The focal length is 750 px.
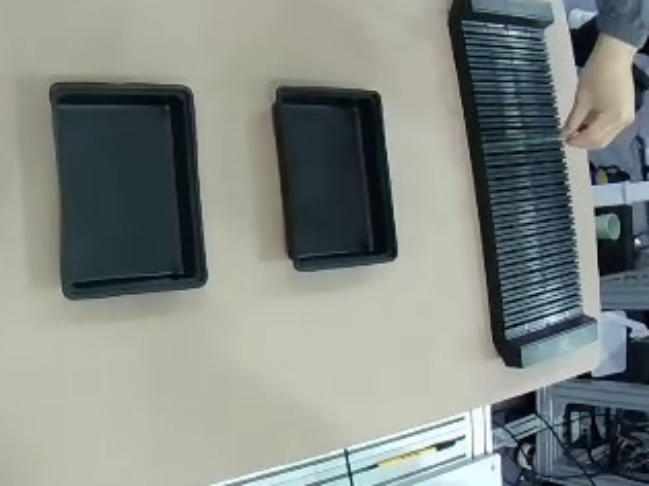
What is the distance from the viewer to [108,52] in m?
0.665

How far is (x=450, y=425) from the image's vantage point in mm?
1091

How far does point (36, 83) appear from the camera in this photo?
62.2cm

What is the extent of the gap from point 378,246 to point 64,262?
0.358 metres

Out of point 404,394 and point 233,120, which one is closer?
point 233,120

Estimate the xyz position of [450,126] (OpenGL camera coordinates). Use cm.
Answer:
(16.0, 14.7, -92.5)

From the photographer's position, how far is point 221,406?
71.7 cm

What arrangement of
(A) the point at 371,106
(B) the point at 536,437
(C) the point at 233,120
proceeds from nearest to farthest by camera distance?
(C) the point at 233,120, (A) the point at 371,106, (B) the point at 536,437

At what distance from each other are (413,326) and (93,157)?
421mm

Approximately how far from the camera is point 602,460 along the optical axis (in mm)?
2272

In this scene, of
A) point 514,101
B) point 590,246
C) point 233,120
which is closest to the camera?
point 233,120

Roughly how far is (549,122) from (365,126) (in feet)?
1.091

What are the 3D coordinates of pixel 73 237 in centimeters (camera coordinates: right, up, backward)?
(-22.3, 0.7, -63.7)

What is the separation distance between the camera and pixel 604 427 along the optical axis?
7.389 ft

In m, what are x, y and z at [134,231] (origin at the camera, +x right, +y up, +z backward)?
(-0.174, 0.012, -0.671)

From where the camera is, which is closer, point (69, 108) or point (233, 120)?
point (69, 108)

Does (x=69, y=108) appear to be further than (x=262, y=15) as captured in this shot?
No

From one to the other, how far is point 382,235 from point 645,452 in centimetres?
205.3

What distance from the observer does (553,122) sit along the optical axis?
3.356ft

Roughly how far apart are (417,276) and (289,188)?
8.33 inches

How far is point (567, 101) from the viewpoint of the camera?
1078 mm

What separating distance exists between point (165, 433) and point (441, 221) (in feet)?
1.398

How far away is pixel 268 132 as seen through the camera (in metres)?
0.765
